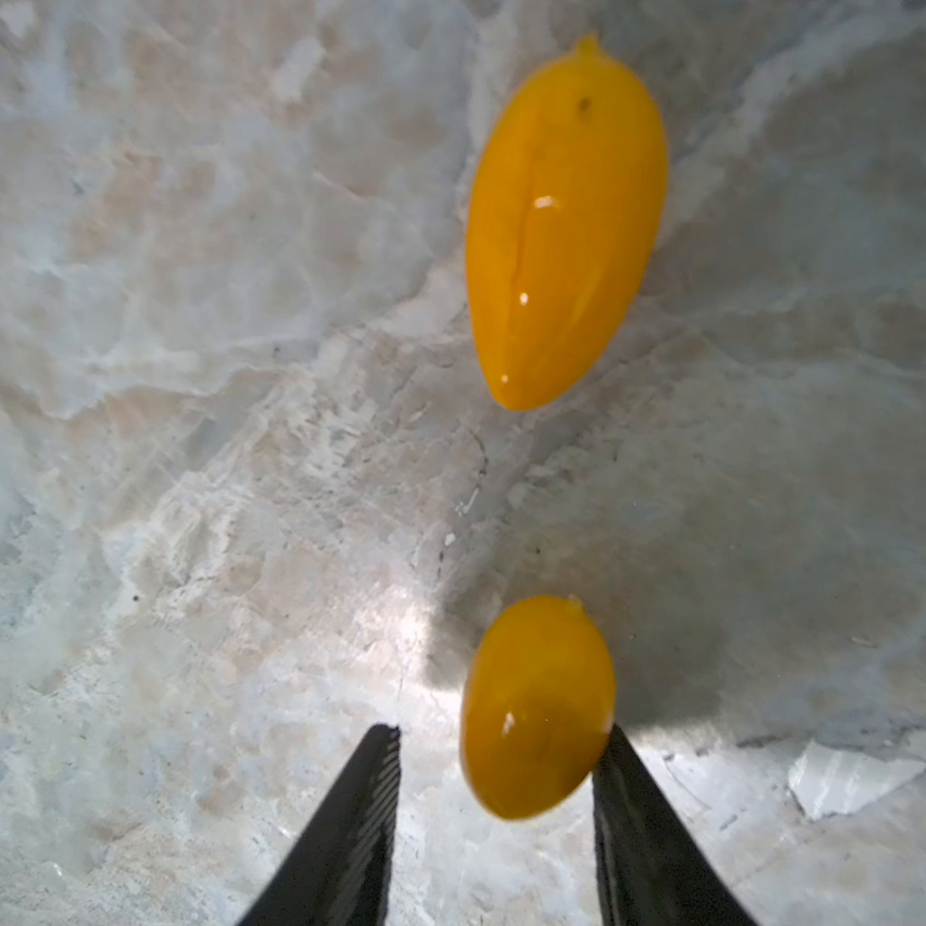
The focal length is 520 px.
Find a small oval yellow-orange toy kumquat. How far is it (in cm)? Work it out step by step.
Position in the image: (539, 689)
Edges: (463, 702), (612, 714)
Apparent size = √((612 - 463)² + (714 - 702)²) = 149 px
Real size ≈ 2.4 cm
Depth = focal length × real size / apparent size = 520 × 2.4 / 149 = 8.4 cm
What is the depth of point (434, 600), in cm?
10.1
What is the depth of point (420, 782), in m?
0.11
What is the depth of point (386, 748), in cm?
8.8
